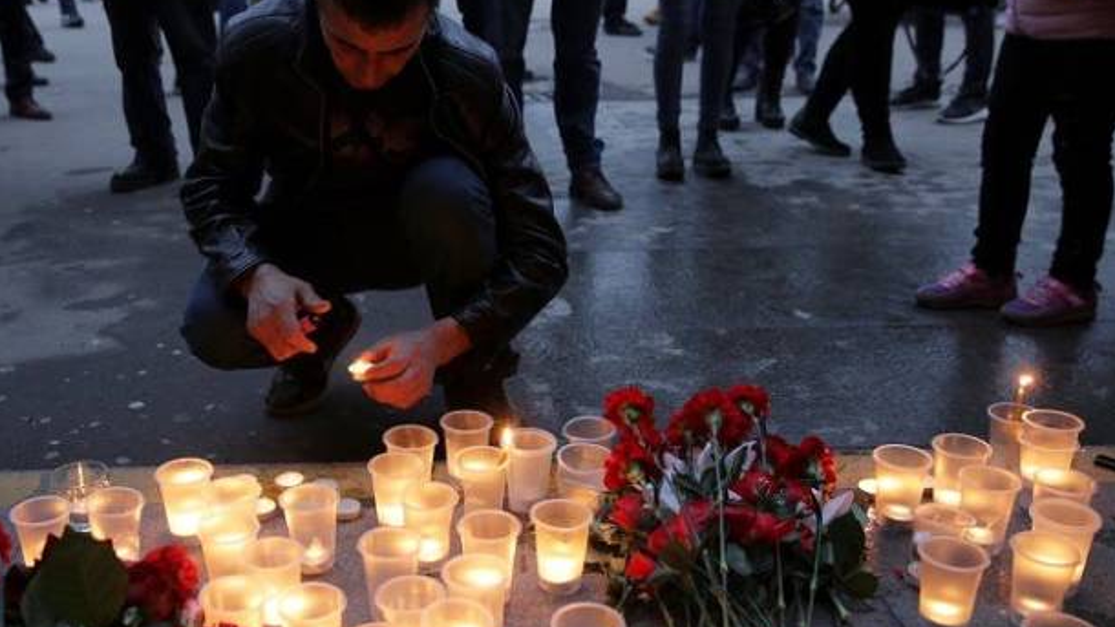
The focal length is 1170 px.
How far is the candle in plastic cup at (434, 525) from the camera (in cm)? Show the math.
Opposite edges: (438, 481), (423, 569)
True size ≈ 16.7 cm
Size in pixels = √((438 - 423)² + (569 - 481)²) = 89 px
Distance from the camera = focal length × true size / size in pixels = 1170 × 16.7 / 89 = 219.5 cm
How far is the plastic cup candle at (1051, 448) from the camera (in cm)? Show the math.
Opposite edges: (1032, 408), (1032, 479)
True size ≈ 14.5 cm
Size in pixels = 479 - 408 = 71 px
Distance from the camera = focal length × true size / size in pixels = 1170 × 14.5 / 71 = 238.9 cm
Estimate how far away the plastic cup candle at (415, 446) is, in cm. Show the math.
Opposite edges: (382, 441), (439, 441)
True size ≈ 11.9 cm
Size in pixels = 439 - 382 = 57 px
Distance from the camera = focal length × true size / size in pixels = 1170 × 11.9 / 57 = 244.3 cm
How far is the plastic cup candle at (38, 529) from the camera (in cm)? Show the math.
Opposite edges: (33, 496), (33, 565)
True size ≈ 12.5 cm
Size in pixels = 565 - 496 = 69 px
Distance from the camera = focal length × true size / size in pixels = 1170 × 12.5 / 69 = 212.0 cm
